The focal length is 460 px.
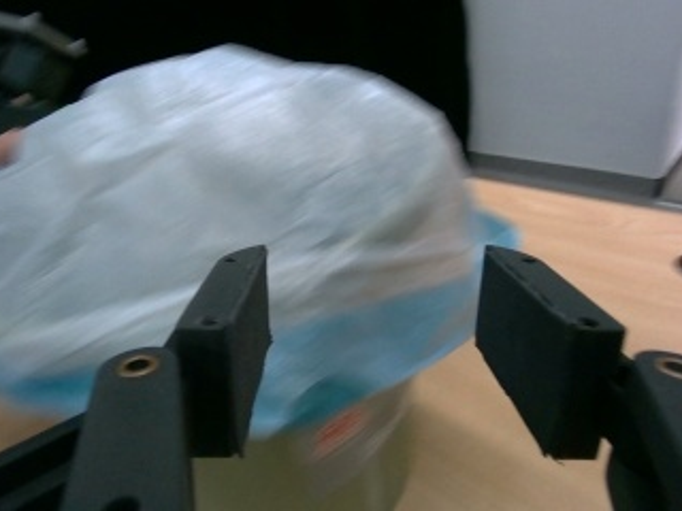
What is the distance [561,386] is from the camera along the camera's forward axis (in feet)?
0.251

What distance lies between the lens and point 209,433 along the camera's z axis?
0.078m

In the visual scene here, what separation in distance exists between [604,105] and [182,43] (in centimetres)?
140.1

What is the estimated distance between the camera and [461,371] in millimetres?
341

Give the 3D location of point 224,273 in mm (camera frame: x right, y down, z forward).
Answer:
(-23, 4, 93)

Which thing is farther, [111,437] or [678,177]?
[678,177]

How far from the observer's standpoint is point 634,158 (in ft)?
5.394

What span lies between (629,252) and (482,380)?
21.1 cm

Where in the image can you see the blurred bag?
(203, 182)

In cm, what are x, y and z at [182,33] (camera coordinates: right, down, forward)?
(-42.4, -59.5, 122.4)

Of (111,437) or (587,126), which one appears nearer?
(111,437)

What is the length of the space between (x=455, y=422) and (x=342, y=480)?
0.414 feet

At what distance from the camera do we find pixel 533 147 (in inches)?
73.63

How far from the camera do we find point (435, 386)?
333mm

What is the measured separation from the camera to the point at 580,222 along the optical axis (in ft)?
1.583

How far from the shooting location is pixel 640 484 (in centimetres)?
6.7

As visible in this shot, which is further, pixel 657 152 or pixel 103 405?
pixel 657 152

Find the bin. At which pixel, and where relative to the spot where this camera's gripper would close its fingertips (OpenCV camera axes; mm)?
(331, 456), offset (-11, 77, 78)

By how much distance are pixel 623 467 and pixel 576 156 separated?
195.1 centimetres
